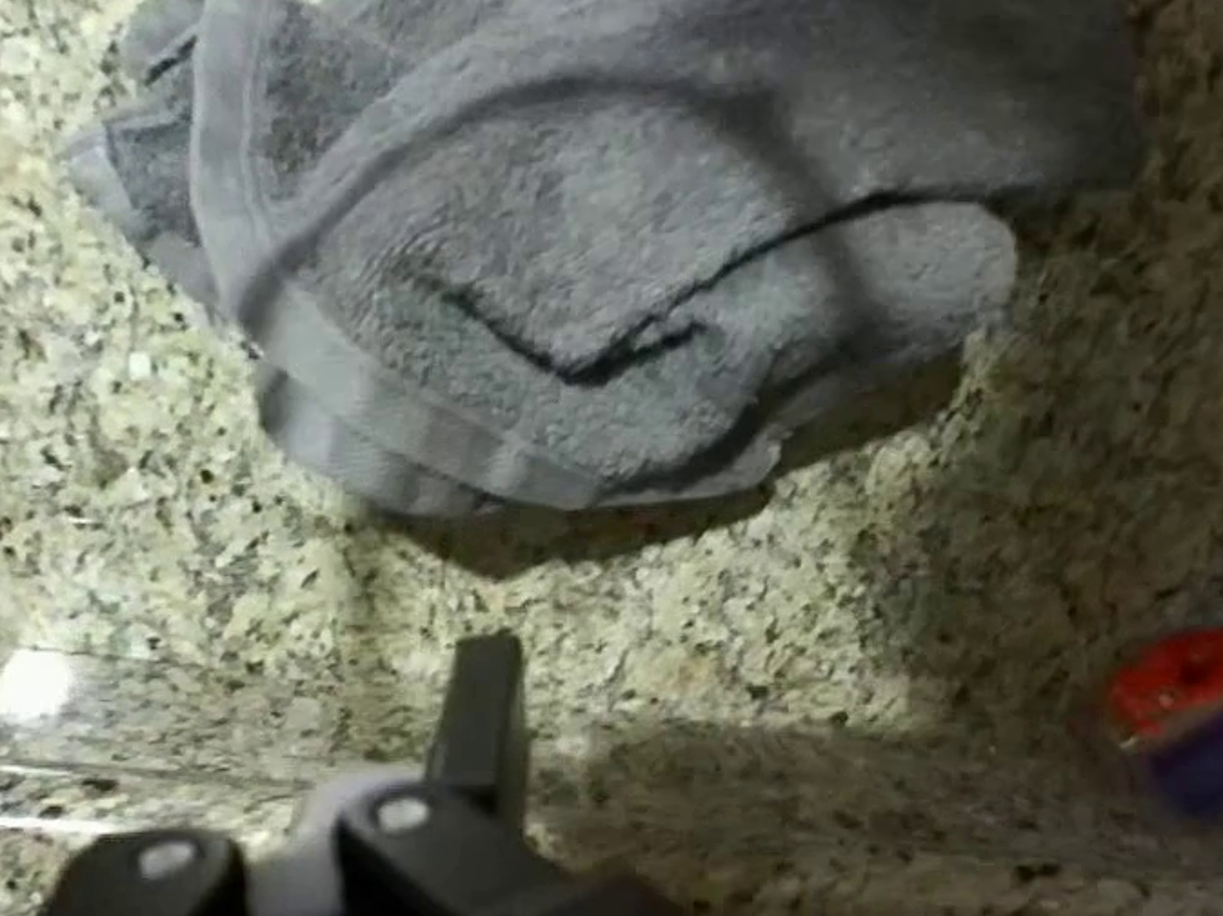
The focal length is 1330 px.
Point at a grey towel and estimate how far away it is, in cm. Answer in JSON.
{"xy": [584, 231], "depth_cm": 33.4}
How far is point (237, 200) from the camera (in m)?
0.357
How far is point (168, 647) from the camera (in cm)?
52.5
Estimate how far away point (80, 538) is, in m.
0.500
